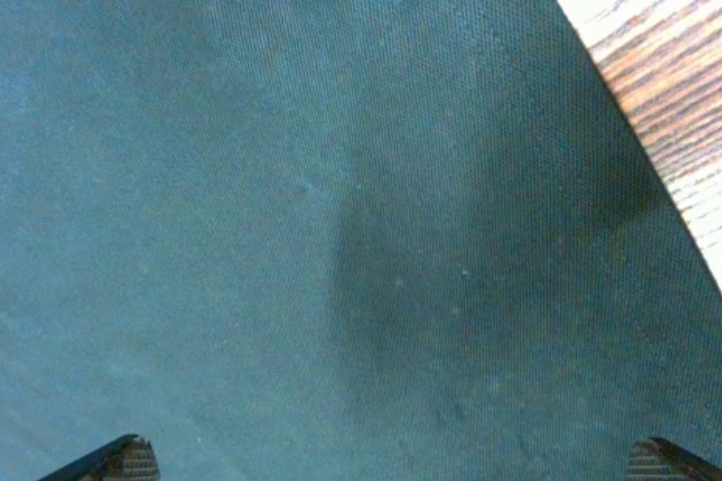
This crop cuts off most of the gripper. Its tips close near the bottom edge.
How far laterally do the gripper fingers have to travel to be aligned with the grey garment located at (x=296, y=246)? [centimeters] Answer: 3.0 centimeters left
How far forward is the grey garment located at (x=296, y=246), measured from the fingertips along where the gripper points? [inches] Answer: About 3.1 inches
